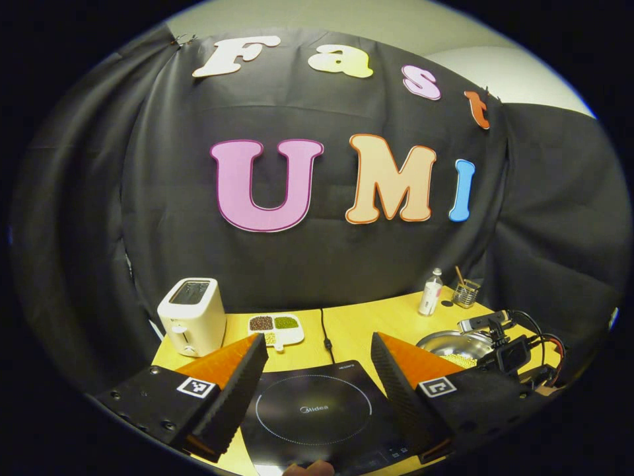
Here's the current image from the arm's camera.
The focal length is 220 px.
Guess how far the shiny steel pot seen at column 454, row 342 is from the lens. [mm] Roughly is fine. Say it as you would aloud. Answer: three hundred seventy-four millimetres
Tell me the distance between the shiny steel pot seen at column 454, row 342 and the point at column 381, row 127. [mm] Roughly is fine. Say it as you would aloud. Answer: seven hundred twenty-three millimetres
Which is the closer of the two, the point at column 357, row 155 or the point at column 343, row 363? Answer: the point at column 343, row 363
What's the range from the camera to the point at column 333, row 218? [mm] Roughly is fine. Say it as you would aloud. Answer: six hundred thirteen millimetres
